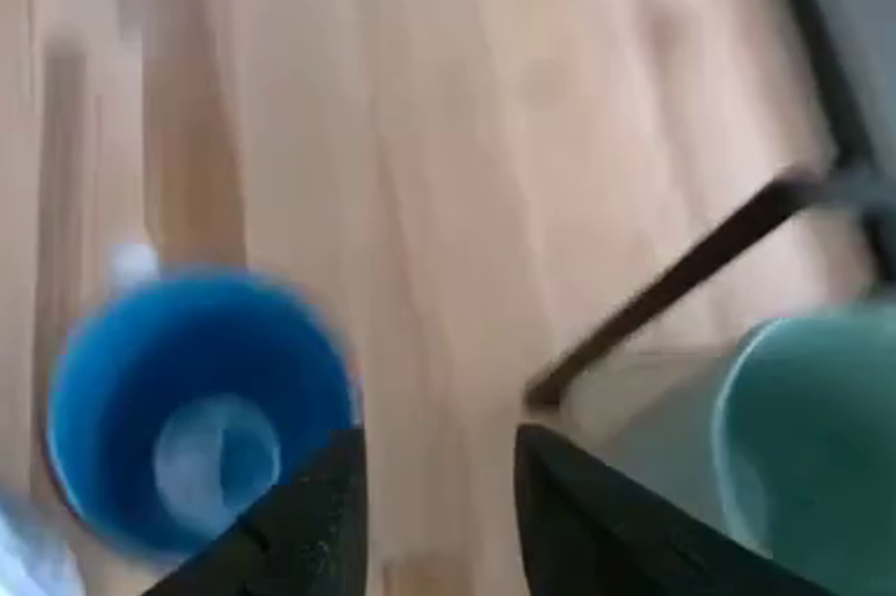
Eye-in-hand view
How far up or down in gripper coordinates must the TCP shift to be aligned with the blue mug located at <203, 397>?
6.9 centimetres down.
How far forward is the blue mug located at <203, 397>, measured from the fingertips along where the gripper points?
16.2 centimetres.
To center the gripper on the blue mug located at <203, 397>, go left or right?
Left.
